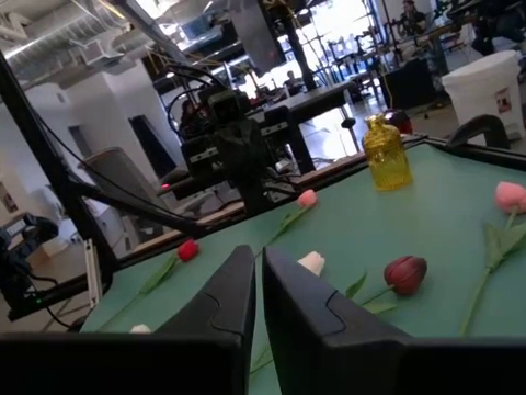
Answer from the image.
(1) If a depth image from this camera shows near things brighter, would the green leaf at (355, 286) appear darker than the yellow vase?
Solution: No.
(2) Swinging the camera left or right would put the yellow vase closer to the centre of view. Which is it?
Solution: Right.
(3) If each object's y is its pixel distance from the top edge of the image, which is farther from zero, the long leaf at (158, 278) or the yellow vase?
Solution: The long leaf.
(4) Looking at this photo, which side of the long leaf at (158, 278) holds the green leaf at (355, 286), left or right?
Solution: Right.
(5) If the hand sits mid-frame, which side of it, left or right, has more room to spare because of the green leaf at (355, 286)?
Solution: Left.
